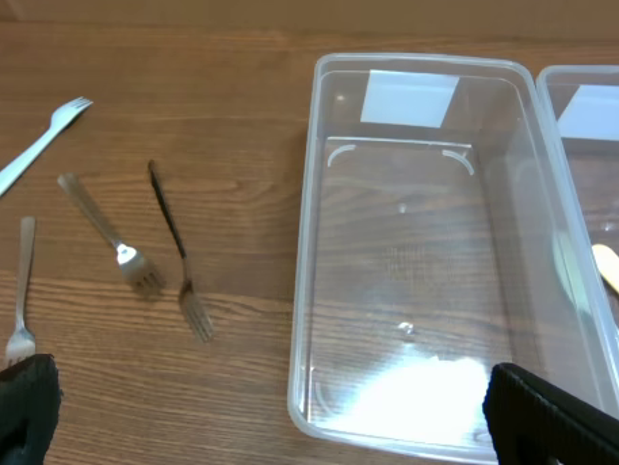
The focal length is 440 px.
1. is the thin metal fork at (x=190, y=304) left of the gripper? (Y/N)
Y.
2. Is advancing the gripper 40 cm enough to take its fingertips past the thin metal fork at (x=190, y=304)? (Y/N)
Y.
